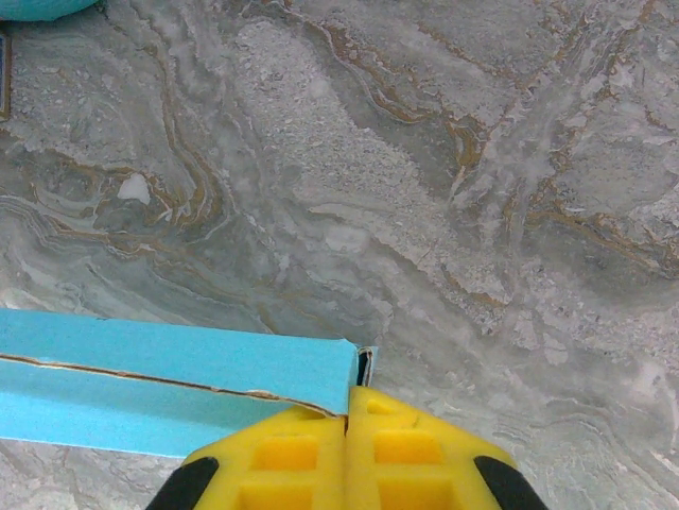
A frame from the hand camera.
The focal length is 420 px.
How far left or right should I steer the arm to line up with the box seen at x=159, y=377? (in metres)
left by 0.043
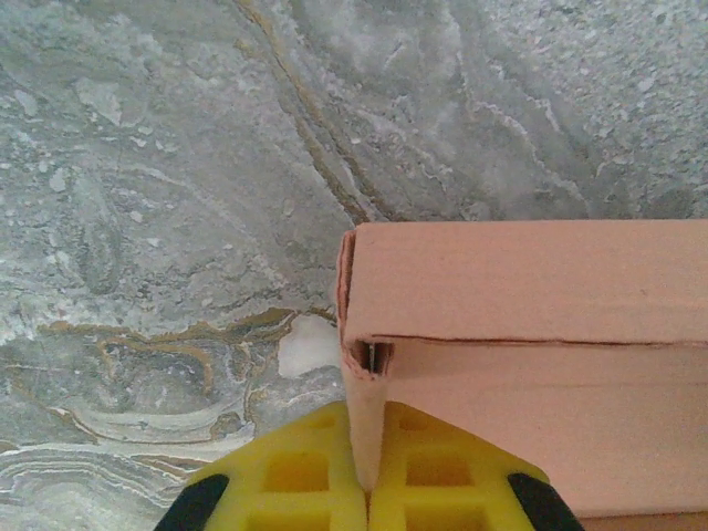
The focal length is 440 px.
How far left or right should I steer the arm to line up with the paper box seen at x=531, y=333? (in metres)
right by 0.024
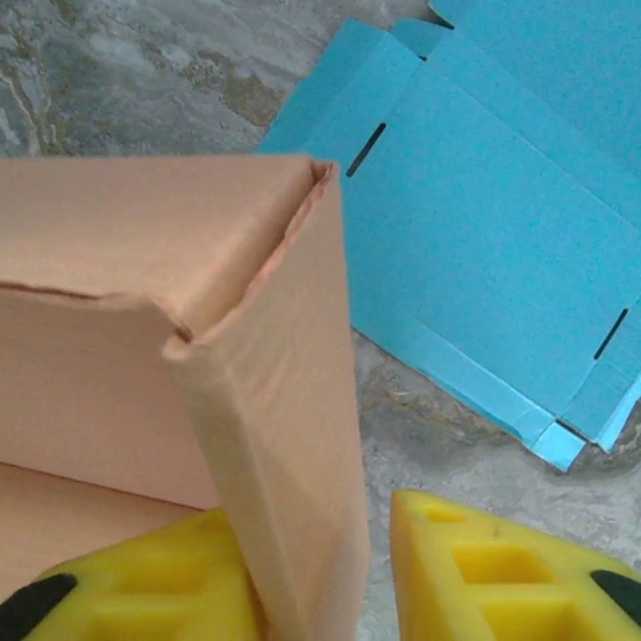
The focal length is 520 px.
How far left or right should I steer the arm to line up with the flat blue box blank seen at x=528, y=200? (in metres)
right by 0.124
